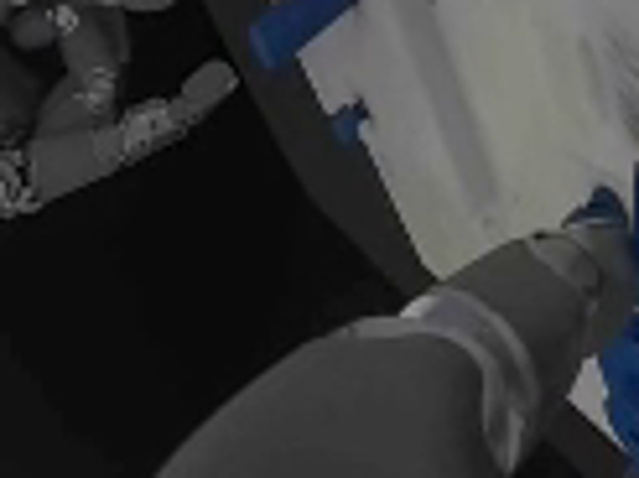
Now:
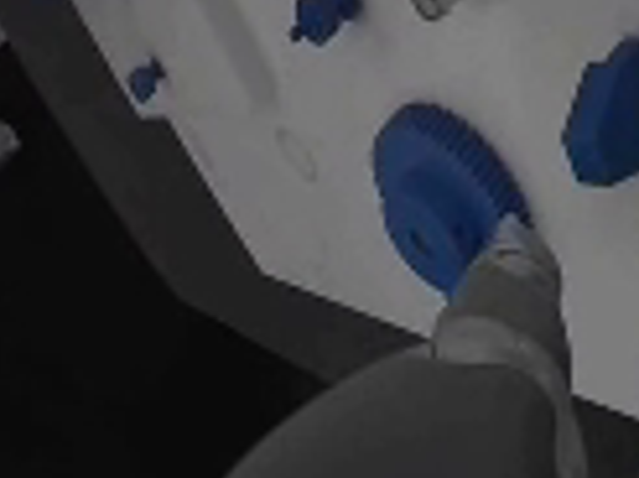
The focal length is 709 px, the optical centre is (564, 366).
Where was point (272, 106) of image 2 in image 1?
[488, 204]
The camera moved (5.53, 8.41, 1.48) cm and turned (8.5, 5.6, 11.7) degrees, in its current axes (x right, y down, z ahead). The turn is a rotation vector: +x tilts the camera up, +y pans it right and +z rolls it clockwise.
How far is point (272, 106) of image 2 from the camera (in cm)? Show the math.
Match in image 1: (488, 204)
Lens distortion: too large to triangulate
Depth ≈ 26.8 cm
